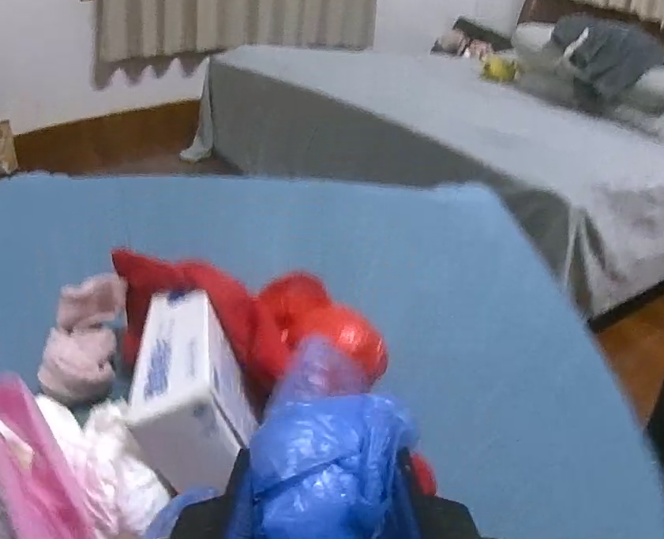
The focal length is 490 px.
(1) Does the photo show a blue table?
Solution: yep
(2) How far is the spot at x=620, y=215 from where the picture was taken, in inches?
Solution: 34.3 in
(3) Where along the depth axis is the blue plastic bag at pixel x=323, y=510, counting from the camera, in inches? (Use NOT_FOUND if it's out of view.)
Solution: 3.8 in
(4) How much distance separates the camera from the spot at x=609, y=70, in inches?
Solution: 54.2 in
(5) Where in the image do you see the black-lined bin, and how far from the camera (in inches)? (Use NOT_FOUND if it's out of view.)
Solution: NOT_FOUND
